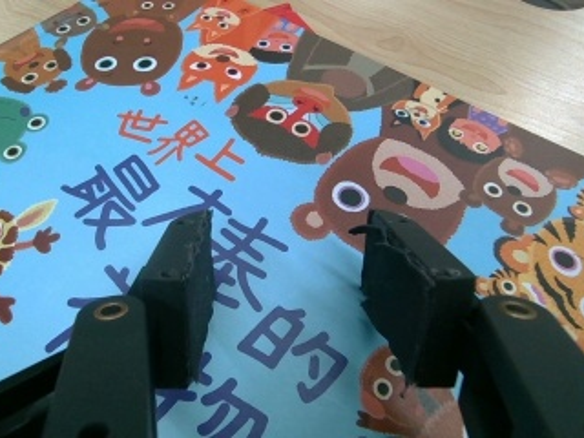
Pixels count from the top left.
* **nearest to cam (point (442, 81)|point (44, 59)):** Point (44, 59).
* **camera depth of point (448, 212):** 5in.
* **lens-to-point (356, 260) distance:** 5in.
* **sensor-to-point (285, 417) distance:** 4in.
* **distance camera to point (2, 351):** 4in.
